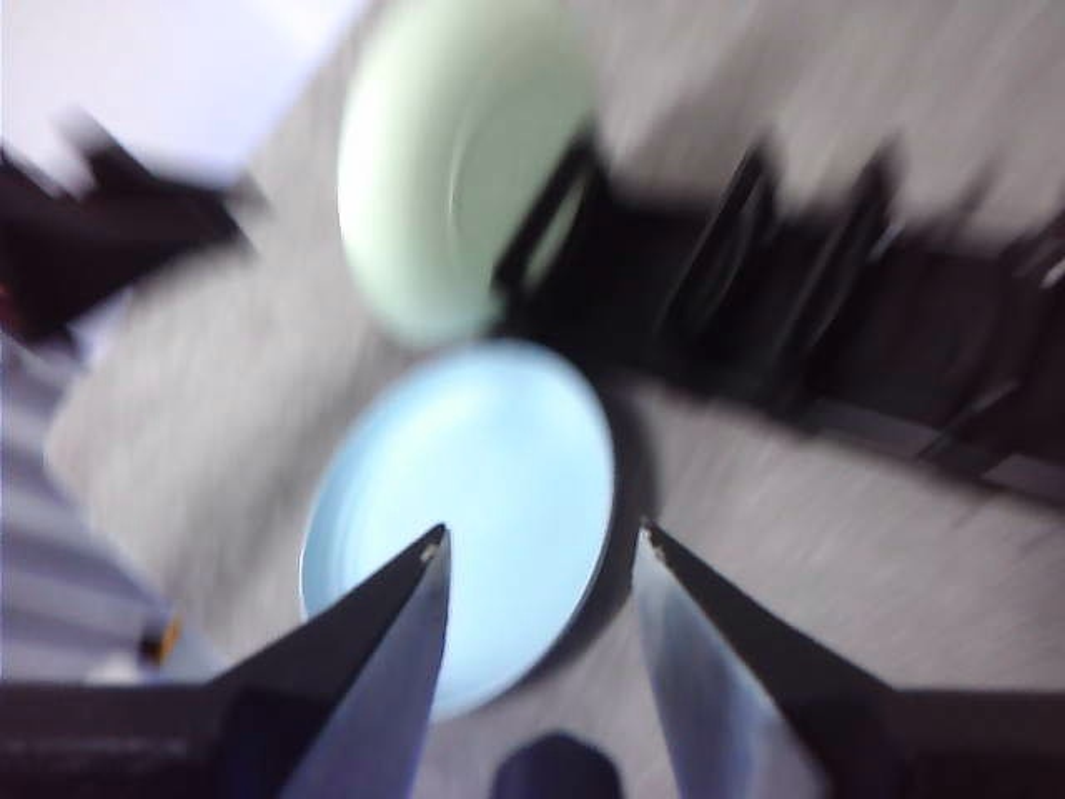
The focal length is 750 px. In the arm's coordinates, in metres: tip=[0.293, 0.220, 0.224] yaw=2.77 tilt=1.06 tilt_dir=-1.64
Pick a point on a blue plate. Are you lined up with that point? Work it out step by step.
Blue plate: pixel (466, 485)
Where the gripper would land, going straight down: (796, 752)
Error right in the picture: about -0.158 m
Error up in the picture: about 0.151 m
Picture right, in the arm's axes = (cos(yaw), sin(yaw)) = (cos(2.77), sin(2.77)) = (-0.932, 0.363)
Picture up, in the arm's axes = (-sin(yaw), cos(yaw)) = (-0.363, -0.932)
Move = error right * picture right + error up * picture up = -0.158 * (-0.932, 0.363) + 0.151 * (-0.363, -0.932) = (0.092, -0.198) m
Goal = tip + move = (0.293, 0.220) + (0.092, -0.198) = (0.385, 0.022) m
Length of the move = sqrt(0.092^2 + (-0.198)^2) = 0.218 m
Lined up (within 0.02 m)? 0.218 >= 0.02, so no
